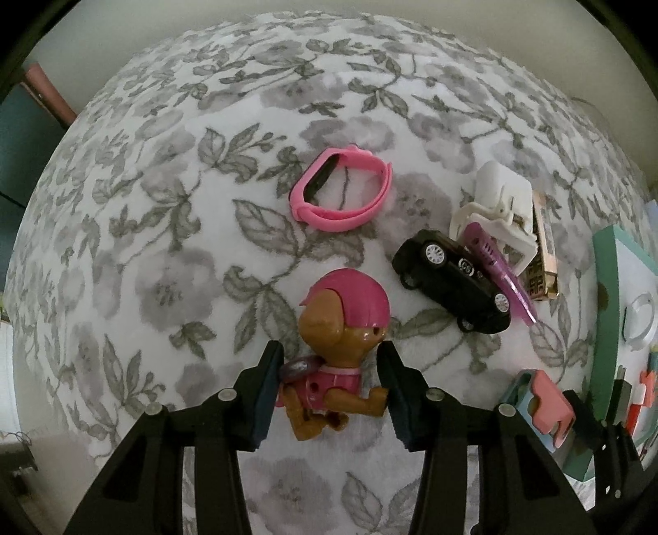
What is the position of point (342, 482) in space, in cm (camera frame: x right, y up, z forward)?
(0.8, -11.8, 11.6)

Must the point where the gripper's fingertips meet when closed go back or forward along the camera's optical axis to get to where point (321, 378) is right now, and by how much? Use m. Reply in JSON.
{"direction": "back", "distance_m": 0.033}

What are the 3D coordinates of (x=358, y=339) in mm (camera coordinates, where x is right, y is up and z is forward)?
(11, -21, 92)

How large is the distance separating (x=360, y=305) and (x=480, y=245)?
0.065 metres

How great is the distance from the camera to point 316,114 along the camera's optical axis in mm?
168

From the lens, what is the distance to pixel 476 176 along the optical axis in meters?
0.151

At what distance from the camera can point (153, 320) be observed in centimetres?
14.0

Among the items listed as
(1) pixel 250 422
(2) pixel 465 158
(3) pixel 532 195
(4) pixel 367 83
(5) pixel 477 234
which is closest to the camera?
(1) pixel 250 422

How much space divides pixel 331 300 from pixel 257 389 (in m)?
0.042

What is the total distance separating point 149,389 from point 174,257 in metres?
0.095

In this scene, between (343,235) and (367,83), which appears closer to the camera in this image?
(343,235)

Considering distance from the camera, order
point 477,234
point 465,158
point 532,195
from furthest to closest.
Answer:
1. point 465,158
2. point 532,195
3. point 477,234

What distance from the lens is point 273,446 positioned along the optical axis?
0.122m

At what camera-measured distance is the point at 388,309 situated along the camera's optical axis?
0.331 feet

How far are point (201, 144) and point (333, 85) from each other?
0.126 metres

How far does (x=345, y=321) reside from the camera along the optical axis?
92 mm

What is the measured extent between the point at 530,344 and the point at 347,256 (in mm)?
138

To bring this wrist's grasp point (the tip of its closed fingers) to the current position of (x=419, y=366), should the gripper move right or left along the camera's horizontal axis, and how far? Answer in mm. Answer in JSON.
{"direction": "right", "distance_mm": 51}

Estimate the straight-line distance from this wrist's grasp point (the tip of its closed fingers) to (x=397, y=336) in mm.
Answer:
39

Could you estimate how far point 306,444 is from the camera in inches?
4.81

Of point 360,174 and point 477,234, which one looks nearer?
point 477,234

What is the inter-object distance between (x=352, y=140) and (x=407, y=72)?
0.127 meters

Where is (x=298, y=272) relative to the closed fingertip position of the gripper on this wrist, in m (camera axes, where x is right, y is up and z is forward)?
(-0.017, 0.041, 0.012)

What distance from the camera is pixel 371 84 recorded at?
0.174 meters

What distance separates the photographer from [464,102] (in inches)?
6.59

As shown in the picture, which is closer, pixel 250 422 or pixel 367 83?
pixel 250 422

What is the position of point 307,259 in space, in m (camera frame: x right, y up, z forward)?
(-0.012, 0.013, 0.144)
